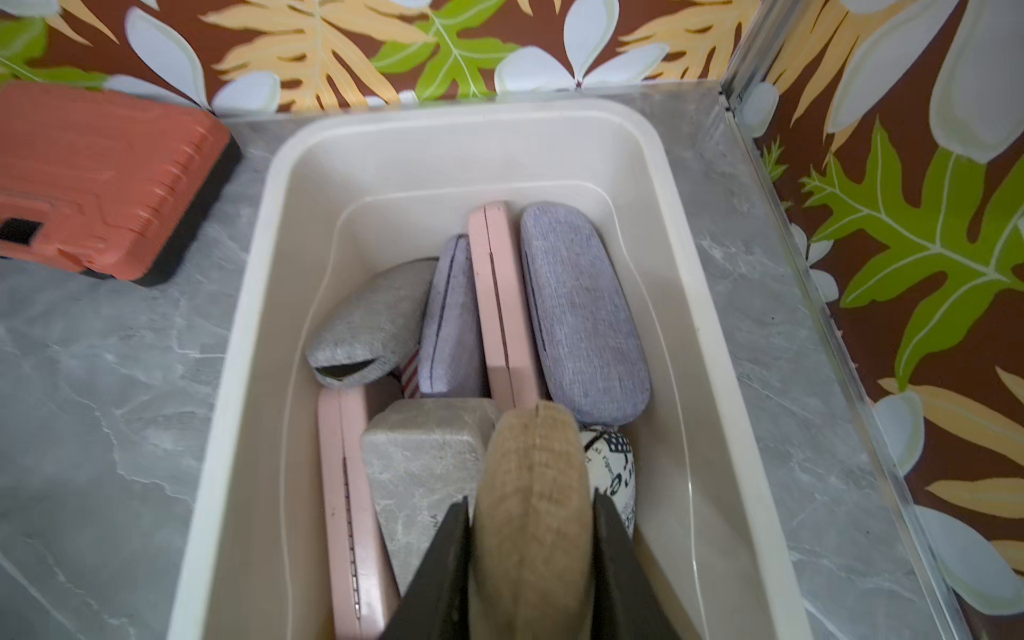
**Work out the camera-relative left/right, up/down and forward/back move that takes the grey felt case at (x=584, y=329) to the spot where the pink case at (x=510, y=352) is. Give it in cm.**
4.3 cm to the left, 1.3 cm down, 1.1 cm forward

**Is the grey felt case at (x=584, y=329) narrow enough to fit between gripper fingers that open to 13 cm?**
yes

